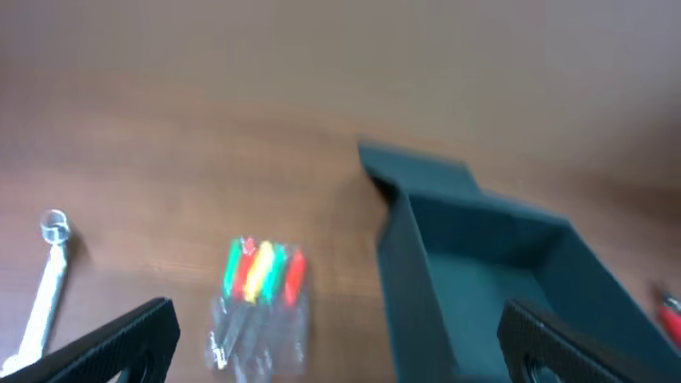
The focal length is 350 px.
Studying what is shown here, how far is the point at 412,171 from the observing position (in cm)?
52.4

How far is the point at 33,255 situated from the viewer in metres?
0.26

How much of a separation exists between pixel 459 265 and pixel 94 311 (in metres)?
0.34

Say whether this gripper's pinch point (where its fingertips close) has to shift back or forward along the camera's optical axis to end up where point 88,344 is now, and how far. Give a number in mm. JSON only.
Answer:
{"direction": "back", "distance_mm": 30}

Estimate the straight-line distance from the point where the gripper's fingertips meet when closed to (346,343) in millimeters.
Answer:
200

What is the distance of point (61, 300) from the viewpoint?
24.3 centimetres

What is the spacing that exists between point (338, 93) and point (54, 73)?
0.41m

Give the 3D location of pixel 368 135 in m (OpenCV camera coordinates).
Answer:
(0.047, -0.097, 0.587)

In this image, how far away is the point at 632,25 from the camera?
55.2 centimetres

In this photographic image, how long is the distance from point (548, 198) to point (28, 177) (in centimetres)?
69.5

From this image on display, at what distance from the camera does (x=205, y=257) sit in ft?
1.00

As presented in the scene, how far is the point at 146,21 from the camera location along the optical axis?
0.50 meters

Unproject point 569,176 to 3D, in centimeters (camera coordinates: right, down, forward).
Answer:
(45.7, -3.3, 68.5)

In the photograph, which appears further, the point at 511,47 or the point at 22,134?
the point at 511,47

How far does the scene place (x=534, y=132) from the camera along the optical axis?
2.204 ft

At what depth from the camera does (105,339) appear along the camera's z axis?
0.223 feet

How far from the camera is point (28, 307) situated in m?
0.23

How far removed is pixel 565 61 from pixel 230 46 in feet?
1.83

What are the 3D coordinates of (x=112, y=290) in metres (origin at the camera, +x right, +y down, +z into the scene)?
(-0.173, 0.074, 0.258)

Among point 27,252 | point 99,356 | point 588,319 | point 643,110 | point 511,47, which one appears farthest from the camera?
point 643,110

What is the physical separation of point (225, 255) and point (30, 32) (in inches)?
19.34

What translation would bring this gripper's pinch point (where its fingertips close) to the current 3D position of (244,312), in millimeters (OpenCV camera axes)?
(-73, 58, 169)

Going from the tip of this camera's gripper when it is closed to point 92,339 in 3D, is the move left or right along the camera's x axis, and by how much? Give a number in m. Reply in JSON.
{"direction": "left", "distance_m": 0.048}

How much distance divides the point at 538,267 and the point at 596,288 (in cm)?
7.7

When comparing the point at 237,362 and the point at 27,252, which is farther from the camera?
the point at 27,252

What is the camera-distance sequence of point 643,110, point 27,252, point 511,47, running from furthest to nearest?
point 643,110, point 511,47, point 27,252
